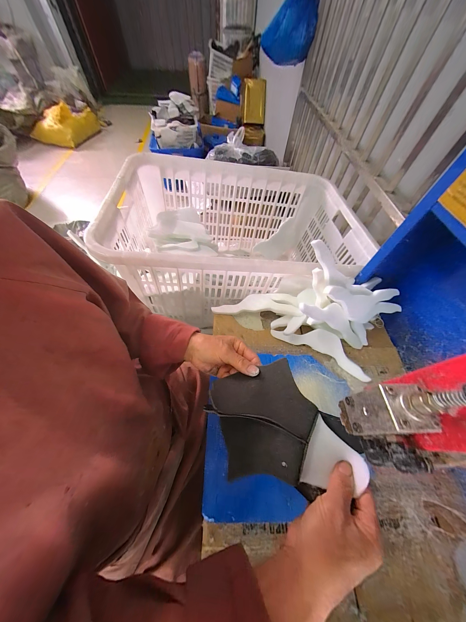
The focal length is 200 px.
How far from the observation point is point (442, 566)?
322mm

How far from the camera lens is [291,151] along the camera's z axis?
1322 mm

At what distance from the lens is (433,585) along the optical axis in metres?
0.312

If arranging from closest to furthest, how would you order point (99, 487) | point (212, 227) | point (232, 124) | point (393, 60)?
point (99, 487)
point (393, 60)
point (212, 227)
point (232, 124)

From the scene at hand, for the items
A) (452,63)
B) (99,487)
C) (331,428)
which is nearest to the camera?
(99,487)

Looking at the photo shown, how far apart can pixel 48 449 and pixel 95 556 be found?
0.630 ft

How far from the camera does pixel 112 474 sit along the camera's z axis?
22.2 cm

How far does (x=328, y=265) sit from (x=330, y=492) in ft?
1.187

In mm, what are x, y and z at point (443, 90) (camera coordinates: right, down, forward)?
(511, -535, 478)

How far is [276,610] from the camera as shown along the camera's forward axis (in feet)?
0.555

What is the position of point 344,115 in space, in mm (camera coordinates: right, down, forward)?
(446, -777, 784)

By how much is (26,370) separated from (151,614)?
26.2 cm

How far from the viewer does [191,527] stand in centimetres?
37.2

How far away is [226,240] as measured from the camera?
103.0 centimetres

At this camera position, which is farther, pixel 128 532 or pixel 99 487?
pixel 128 532

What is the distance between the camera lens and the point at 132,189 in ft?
2.220

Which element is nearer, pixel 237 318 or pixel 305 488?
pixel 305 488

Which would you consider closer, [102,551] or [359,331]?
[102,551]

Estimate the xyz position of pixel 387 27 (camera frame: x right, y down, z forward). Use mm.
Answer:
(428, -781, 543)

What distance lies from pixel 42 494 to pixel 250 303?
1.550ft

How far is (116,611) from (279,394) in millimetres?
274

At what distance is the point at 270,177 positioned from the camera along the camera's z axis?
80.5 centimetres

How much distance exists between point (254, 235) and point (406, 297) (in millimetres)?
692
